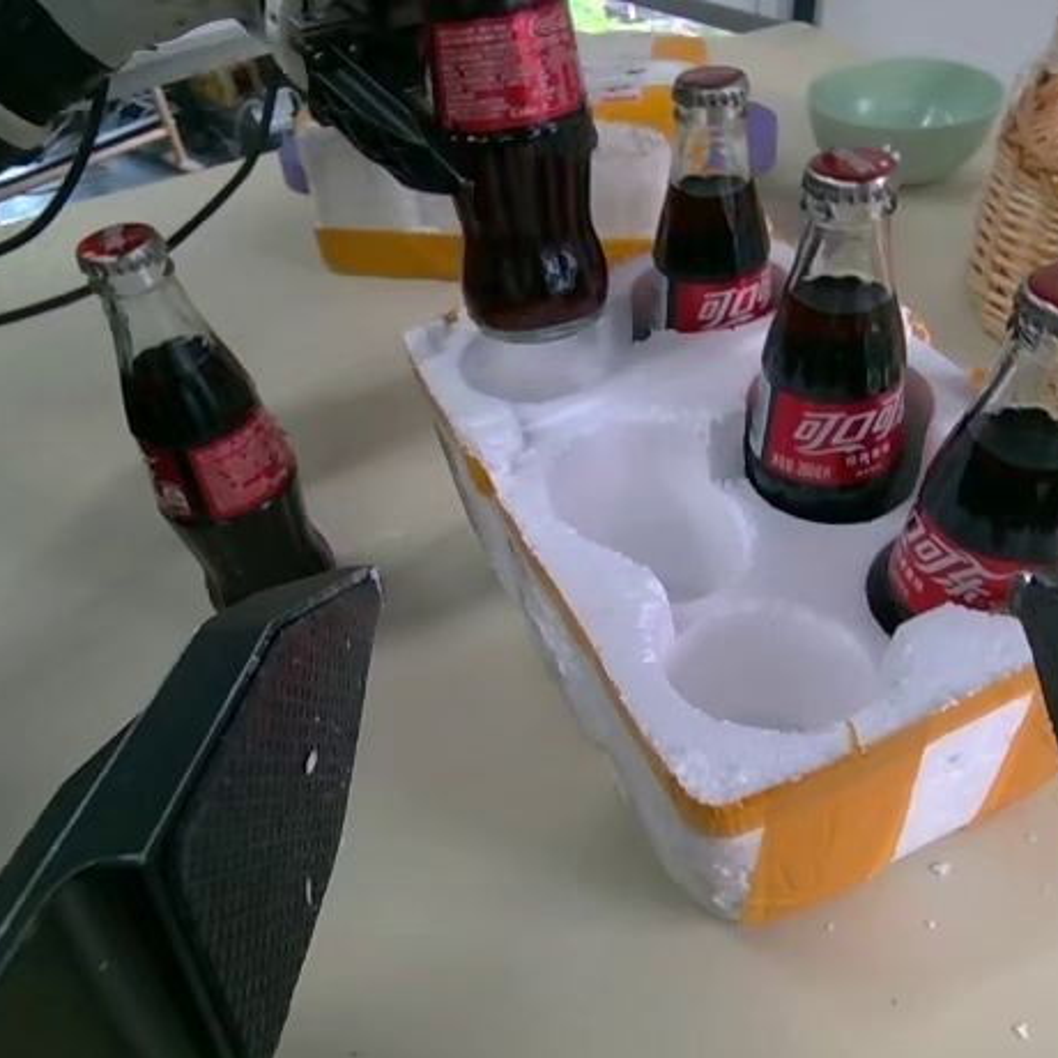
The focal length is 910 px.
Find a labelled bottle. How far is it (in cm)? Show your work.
Pixel: (824, 403)
Endpoints: (821, 153), (827, 521)
Span in pixels = sqrt((827 - 821)^2 + (521 - 153)^2) = 368 px
Real span ≈ 11.9 cm
Depth = focal length * real span / span in pixels = 910 * 11.9 / 368 = 29.4 cm
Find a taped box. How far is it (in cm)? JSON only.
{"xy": [790, 746], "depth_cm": 22.5}
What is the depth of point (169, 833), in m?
0.058
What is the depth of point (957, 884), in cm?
28.6
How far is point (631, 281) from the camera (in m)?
0.371
